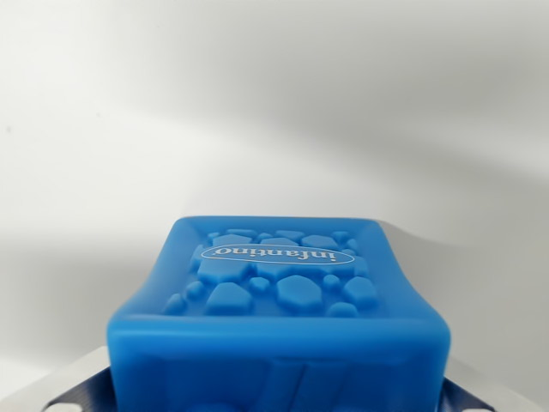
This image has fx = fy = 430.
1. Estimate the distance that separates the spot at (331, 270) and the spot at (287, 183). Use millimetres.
33 mm
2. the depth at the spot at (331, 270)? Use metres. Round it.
0.09 m
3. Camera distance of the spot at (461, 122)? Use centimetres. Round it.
11 cm
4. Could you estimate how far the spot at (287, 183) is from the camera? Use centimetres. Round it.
11 cm
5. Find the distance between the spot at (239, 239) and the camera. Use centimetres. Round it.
10 cm
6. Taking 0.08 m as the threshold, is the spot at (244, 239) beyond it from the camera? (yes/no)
Yes
